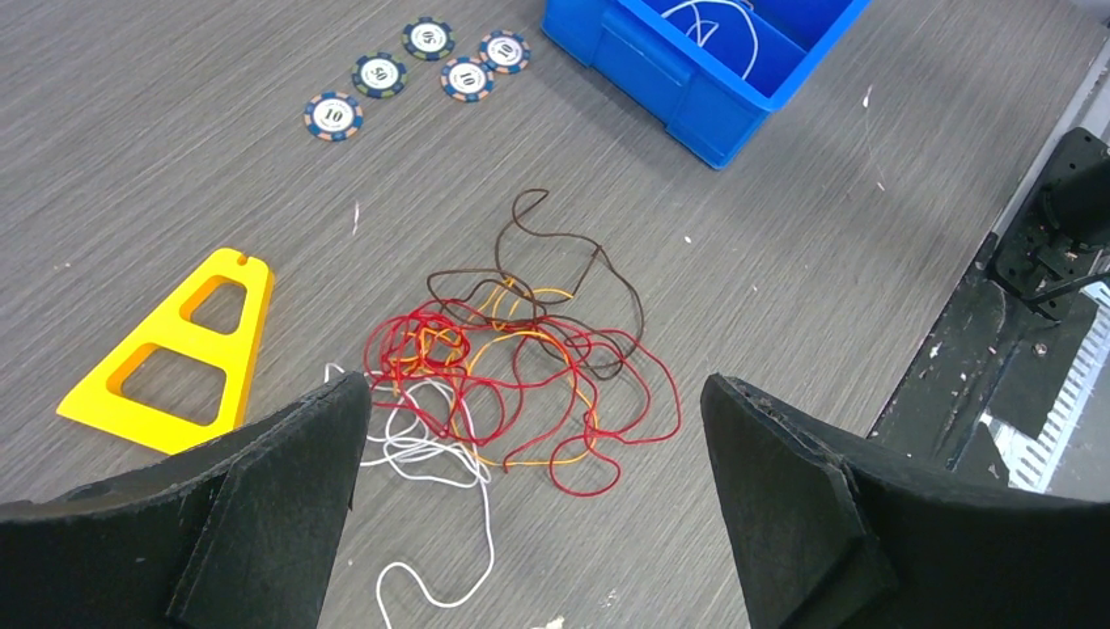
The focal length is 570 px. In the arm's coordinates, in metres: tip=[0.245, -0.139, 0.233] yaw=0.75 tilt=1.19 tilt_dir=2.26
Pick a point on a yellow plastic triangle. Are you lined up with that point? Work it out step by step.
Yellow plastic triangle: at (94, 405)
Spot straight below the gripper: (499, 454)
Gap right in the image ≈ -0.231 m
Gap up in the image ≈ 0.022 m
Image right, in the arm's axes = (cos(yaw), sin(yaw)) = (cos(0.75), sin(0.75)) = (0.732, 0.682)
Image up, in the arm's axes = (-sin(yaw), cos(yaw)) = (-0.682, 0.732)
Move = gap right · image right + gap up · image up = -0.231 · (0.732, 0.682) + 0.022 · (-0.682, 0.732) = (-0.184, -0.141) m
Target = tip + move = (0.245, -0.139) + (-0.184, -0.141) = (0.061, -0.280) m
Length of the move = √((-0.184)² + (-0.141)²) = 0.232 m
Lined up (within 0.02 m)? 0.232 ≥ 0.02, so no
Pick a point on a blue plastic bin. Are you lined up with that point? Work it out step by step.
Blue plastic bin: at (680, 75)
Spot straight below the gripper: (499, 454)
Gap right in the image ≈ 0.116 m
Gap up in the image ≈ 0.255 m
Image right, in the arm's axes = (cos(yaw), sin(yaw)) = (cos(0.75), sin(0.75)) = (0.732, 0.682)
Image up, in the arm's axes = (-sin(yaw), cos(yaw)) = (-0.682, 0.732)
Move = gap right · image right + gap up · image up = 0.116 · (0.732, 0.682) + 0.255 · (-0.682, 0.732) = (-0.089, 0.266) m
Target = tip + move = (0.245, -0.139) + (-0.089, 0.266) = (0.156, 0.127) m
Length of the move = √((-0.089)² + 0.266²) = 0.280 m
Lined up (within 0.02 m)? 0.280 ≥ 0.02, so no
